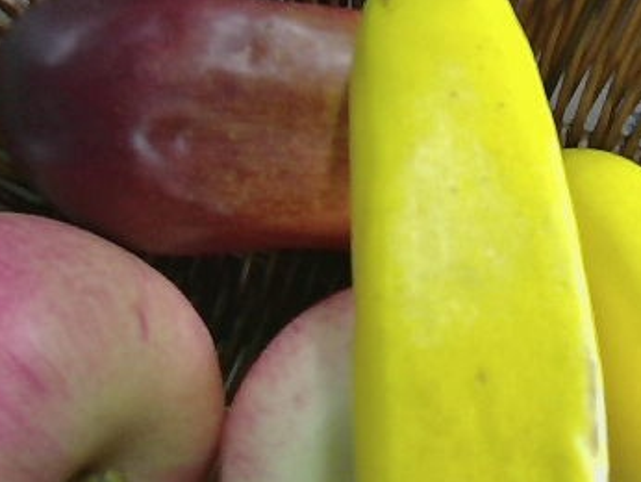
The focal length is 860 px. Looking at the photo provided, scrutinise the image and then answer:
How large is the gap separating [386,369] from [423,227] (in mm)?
20

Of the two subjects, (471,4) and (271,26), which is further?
(271,26)

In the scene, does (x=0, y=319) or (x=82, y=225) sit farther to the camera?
(x=82, y=225)

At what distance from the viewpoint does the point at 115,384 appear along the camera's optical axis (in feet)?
0.532

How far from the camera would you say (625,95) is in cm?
21.4

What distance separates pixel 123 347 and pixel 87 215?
0.036 m

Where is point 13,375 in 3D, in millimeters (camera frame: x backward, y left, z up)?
(-153, 52, -23)

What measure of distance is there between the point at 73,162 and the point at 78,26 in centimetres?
2.8

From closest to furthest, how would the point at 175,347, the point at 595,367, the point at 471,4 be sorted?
the point at 595,367 < the point at 471,4 < the point at 175,347

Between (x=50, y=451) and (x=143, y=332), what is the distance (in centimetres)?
2.6

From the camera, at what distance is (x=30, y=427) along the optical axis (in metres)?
0.154

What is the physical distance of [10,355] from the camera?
15.3 cm

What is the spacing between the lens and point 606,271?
0.145 meters

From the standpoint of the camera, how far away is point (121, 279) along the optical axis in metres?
0.172

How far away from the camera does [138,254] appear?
0.196 meters

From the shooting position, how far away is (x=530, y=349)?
0.358 ft

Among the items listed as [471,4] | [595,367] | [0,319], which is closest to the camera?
[595,367]

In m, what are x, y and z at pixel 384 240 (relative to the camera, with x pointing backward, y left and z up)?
(-0.119, -0.009, 0.000)

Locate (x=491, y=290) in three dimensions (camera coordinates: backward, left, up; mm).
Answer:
(-112, -23, -6)

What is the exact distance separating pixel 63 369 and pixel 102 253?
0.028 m

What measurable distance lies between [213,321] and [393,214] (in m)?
0.119

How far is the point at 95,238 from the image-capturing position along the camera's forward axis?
0.589 feet

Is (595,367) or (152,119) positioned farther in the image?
(152,119)
